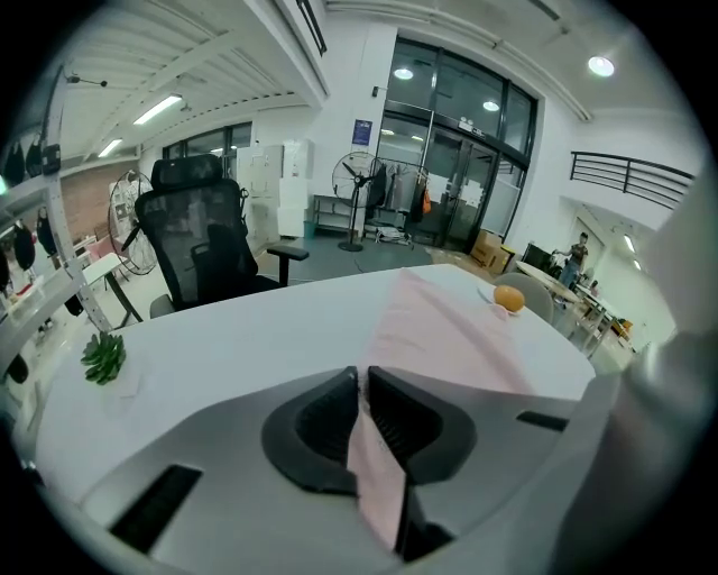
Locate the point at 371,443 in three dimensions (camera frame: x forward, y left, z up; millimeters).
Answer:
(141, -13, -168)

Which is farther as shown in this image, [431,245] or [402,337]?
[431,245]

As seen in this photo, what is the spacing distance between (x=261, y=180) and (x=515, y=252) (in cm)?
538.2

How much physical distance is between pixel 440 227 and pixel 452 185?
911 millimetres

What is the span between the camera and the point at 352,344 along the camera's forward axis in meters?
0.254

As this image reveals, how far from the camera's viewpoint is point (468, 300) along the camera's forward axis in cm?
41.0

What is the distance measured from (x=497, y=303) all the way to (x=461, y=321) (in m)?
0.173

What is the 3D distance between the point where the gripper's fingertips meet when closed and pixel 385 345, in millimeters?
160

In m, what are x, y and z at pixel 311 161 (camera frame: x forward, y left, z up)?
(2.487, 0.837, 2.173)

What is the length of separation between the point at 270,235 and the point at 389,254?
2.196m

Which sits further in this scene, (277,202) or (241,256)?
(277,202)

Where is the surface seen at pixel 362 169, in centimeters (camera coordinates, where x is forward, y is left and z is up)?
(261.0, -6.0, 204.8)

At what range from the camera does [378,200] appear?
2.894 metres

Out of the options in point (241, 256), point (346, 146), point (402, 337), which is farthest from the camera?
point (346, 146)

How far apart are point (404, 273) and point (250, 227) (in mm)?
3310

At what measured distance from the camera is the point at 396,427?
0.074 meters

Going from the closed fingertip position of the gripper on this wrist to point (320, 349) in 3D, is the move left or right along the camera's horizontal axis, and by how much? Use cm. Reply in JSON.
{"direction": "left", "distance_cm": 6.6}

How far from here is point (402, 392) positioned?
7.3 cm

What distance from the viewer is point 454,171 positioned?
2.757 metres

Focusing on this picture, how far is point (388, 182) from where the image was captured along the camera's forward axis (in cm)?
282.6

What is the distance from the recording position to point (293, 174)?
2.429m

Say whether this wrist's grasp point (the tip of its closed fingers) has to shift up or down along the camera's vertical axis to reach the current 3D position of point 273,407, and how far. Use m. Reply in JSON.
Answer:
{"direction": "down", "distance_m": 0.086}

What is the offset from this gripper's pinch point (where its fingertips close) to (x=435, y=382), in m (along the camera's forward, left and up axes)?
(0.101, -0.101, -0.085)

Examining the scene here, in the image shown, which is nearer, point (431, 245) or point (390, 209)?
point (390, 209)

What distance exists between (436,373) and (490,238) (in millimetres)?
4042

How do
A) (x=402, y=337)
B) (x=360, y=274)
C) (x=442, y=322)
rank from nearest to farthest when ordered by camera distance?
(x=402, y=337), (x=442, y=322), (x=360, y=274)

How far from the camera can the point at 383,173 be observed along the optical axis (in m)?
2.635
